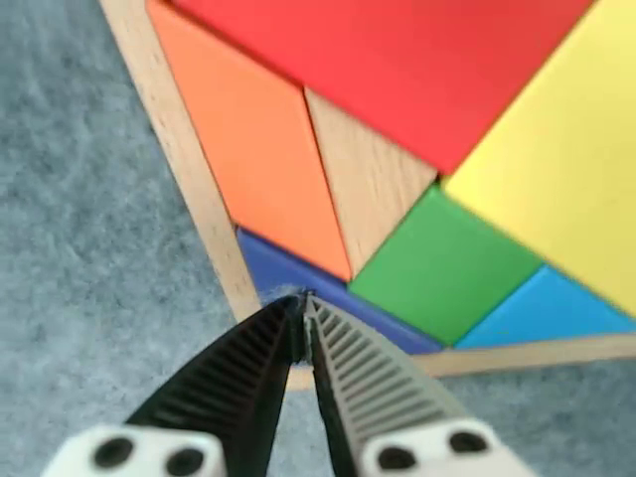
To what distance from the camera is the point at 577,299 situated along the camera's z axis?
10.9cm

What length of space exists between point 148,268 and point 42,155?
0.121 ft

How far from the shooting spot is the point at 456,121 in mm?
87

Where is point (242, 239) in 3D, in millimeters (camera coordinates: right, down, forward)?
(-19, 0, 111)

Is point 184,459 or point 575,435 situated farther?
point 575,435

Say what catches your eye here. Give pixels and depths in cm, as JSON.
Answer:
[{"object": "orange parallelogram", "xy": [248, 148], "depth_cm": 9.7}, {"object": "square wooden tray", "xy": [184, 168], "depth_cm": 10.3}]

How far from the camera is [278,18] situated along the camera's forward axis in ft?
0.261

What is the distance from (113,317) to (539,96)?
121 millimetres

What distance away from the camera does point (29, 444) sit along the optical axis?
0.543 ft

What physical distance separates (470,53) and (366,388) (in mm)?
66

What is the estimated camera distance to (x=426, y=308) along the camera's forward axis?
115 millimetres

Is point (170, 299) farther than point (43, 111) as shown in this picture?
Yes

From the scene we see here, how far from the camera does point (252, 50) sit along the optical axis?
84 mm

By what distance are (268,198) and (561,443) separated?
0.129 meters

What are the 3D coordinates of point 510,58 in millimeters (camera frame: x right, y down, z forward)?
(34, -33, 81)

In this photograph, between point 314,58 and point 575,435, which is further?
point 575,435

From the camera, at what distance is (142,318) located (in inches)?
5.13

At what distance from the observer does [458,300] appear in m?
0.112
